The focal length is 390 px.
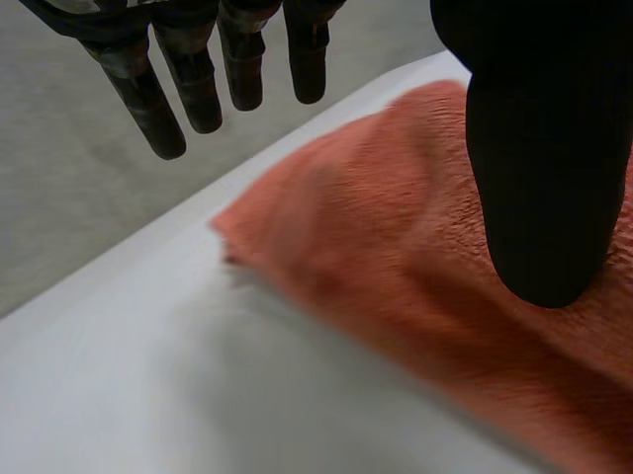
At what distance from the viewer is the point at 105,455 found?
0.511 ft

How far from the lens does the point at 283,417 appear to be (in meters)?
0.141

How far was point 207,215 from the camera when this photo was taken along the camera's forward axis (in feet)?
1.427

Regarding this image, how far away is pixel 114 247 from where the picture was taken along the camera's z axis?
1.698ft

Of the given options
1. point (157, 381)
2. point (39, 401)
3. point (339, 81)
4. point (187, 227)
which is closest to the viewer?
point (157, 381)

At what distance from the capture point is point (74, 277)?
467 millimetres

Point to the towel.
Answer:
(396,276)

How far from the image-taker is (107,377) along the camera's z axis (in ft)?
0.692

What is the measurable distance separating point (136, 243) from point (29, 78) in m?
0.235

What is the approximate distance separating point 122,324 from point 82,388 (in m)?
0.059

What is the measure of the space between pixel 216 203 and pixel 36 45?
0.291 meters

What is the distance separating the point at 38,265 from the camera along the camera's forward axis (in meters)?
0.477

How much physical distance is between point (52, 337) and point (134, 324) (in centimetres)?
10.7

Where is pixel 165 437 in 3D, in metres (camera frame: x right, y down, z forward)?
(-0.059, 0.078, 0.151)

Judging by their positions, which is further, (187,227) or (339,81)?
(339,81)

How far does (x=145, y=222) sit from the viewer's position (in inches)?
21.98

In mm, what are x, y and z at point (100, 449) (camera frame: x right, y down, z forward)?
(-90, 87, 160)

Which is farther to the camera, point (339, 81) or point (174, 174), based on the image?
point (339, 81)
